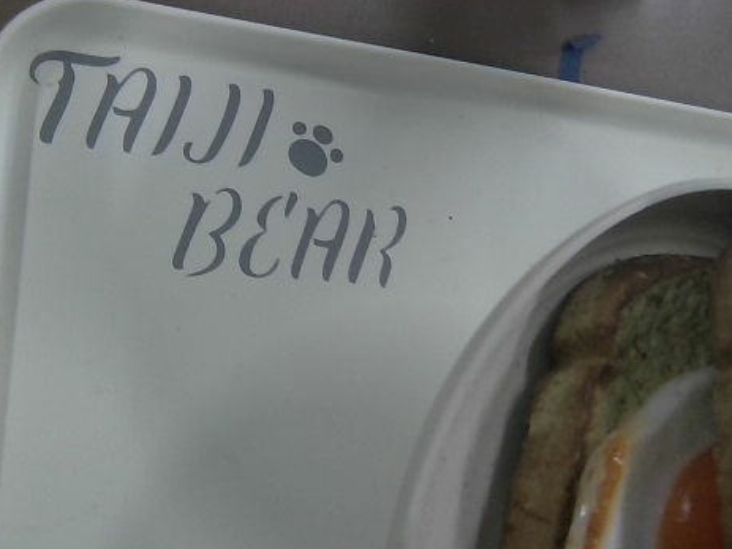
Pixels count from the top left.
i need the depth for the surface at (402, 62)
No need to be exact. approx. 0.28 m
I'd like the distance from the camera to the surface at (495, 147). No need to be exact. approx. 0.29 m
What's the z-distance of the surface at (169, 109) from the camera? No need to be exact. approx. 0.25 m
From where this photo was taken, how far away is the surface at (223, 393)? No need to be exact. approx. 0.25 m
